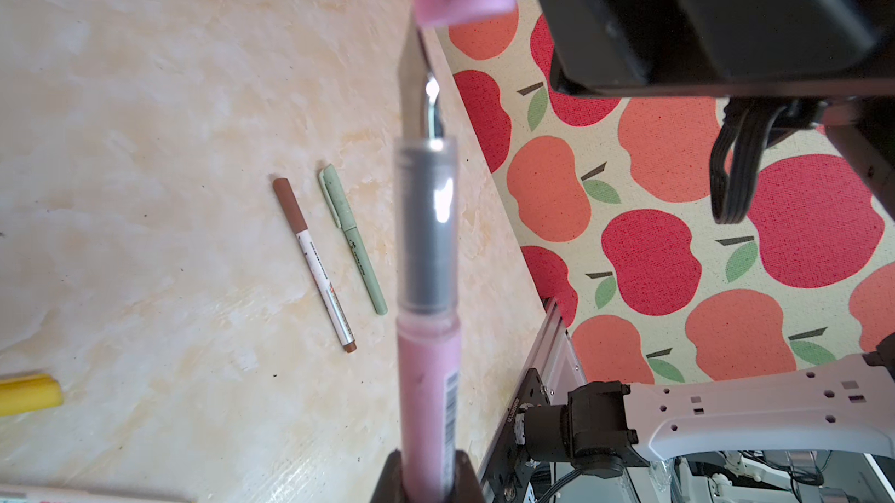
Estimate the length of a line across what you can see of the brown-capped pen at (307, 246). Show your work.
Real size ≈ 14.4 cm
Endpoints: (278, 178), (352, 351)
Size in pixels = √((352 - 278)² + (351 - 178)²) = 188 px
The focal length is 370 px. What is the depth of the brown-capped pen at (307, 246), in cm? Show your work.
Depth = focal length · real size / size in pixels = 370 · 14.4 / 188 = 28.3 cm
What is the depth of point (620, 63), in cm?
8.1
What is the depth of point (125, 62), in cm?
23.1
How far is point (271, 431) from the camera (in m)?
0.243
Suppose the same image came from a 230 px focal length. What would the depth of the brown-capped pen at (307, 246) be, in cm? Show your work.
Depth = focal length · real size / size in pixels = 230 · 14.4 / 188 = 17.6 cm
